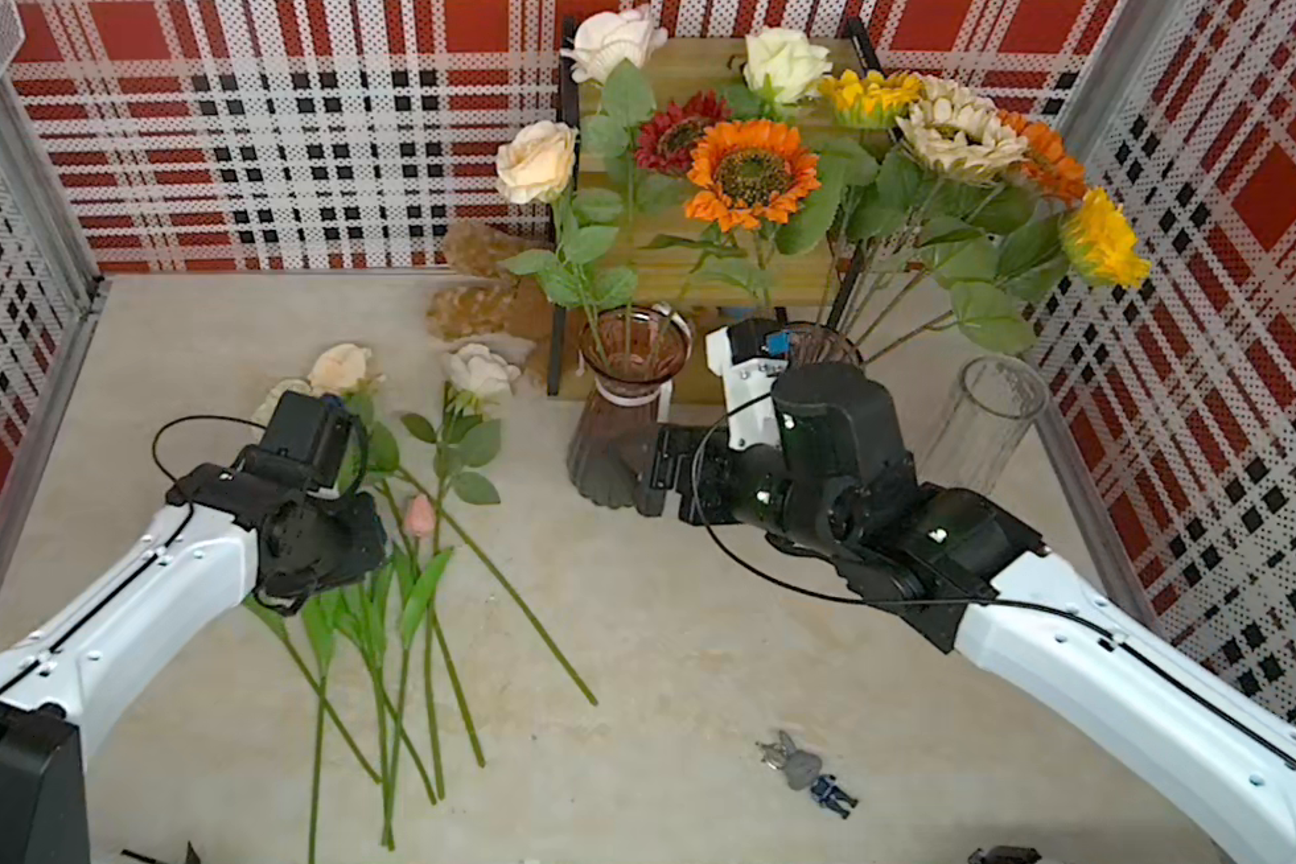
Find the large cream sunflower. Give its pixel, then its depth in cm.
(953, 124), 75.6 cm
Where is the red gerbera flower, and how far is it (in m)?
(665, 135), 0.790 m
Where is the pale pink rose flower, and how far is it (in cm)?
(616, 46), 79.6 cm
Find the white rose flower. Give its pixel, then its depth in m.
(785, 65), 0.801 m
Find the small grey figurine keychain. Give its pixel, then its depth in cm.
(801, 768), 83.5 cm
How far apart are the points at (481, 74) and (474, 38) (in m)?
0.044
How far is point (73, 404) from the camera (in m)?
1.126
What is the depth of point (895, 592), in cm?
53.5
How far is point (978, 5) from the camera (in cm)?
100.1
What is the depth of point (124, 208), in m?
1.216
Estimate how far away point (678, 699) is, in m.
0.897
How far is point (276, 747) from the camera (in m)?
0.865
